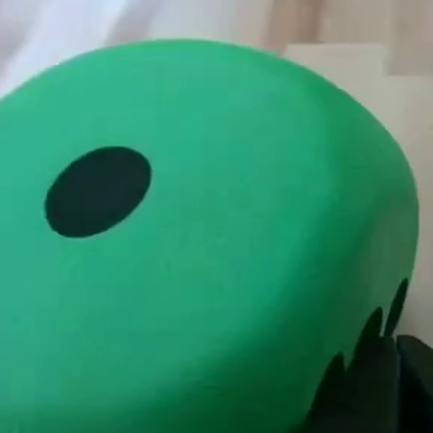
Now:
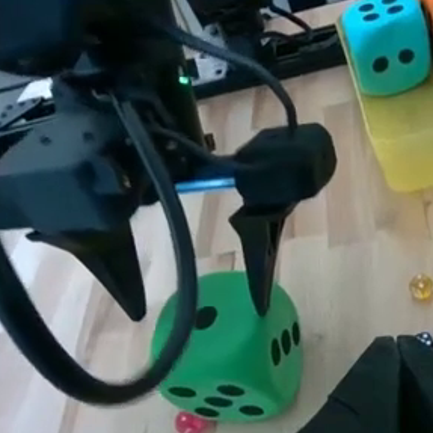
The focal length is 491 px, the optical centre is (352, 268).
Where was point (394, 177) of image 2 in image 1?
out of view
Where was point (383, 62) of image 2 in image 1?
out of view
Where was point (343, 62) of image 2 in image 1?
out of view
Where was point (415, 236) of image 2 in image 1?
out of view
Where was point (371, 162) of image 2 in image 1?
out of view
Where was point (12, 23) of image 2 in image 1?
moved
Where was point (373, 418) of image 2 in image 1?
on the gripper
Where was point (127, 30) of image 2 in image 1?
out of view
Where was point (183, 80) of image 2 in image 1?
out of view
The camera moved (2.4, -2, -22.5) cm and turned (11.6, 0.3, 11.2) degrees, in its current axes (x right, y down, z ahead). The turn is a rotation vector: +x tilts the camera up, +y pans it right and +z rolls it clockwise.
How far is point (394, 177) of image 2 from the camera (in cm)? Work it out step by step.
Match in image 1: out of view, so can't triangulate
Depth ≈ 43.6 cm
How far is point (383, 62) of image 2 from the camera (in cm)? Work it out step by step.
Match in image 1: out of view, so can't triangulate
Depth ≈ 51.8 cm
